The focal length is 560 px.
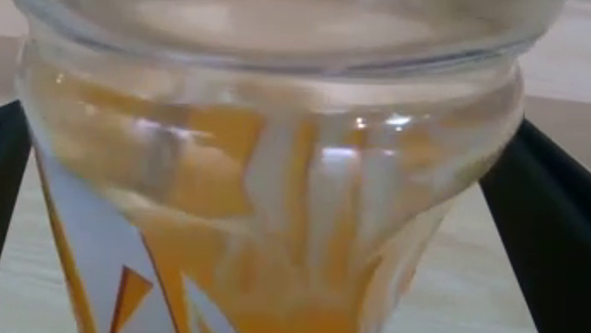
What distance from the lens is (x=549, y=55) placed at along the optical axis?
48.0 centimetres

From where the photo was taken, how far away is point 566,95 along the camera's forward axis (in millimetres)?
496

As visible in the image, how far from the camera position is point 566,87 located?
0.492 m

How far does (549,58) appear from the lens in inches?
18.94

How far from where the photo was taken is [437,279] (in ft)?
0.947
